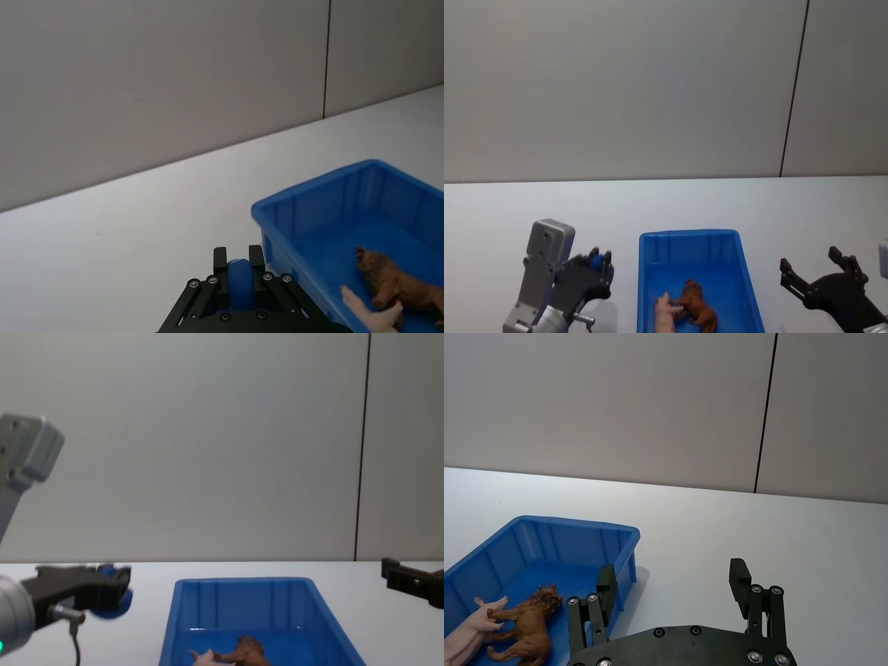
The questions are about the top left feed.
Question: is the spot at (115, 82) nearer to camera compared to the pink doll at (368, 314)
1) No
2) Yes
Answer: 1) No

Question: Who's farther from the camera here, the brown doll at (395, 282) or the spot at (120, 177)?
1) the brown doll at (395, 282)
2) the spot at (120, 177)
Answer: 2) the spot at (120, 177)

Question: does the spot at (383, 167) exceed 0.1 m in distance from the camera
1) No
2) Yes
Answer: 2) Yes

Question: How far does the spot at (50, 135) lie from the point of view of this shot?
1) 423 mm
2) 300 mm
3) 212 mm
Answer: 1) 423 mm

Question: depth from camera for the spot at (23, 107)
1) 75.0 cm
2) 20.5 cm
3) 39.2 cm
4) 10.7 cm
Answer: 3) 39.2 cm

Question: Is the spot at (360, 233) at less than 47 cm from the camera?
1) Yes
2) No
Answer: 1) Yes

